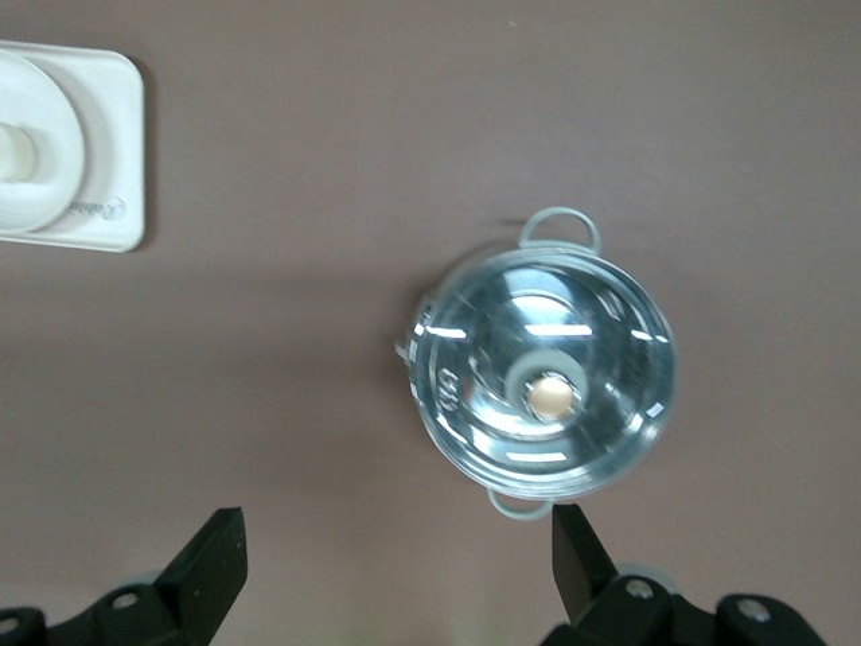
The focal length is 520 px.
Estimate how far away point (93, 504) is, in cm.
68.9
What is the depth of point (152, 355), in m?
0.644
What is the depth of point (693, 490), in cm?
63.0
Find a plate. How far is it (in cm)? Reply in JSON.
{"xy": [36, 108], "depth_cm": 59.2}
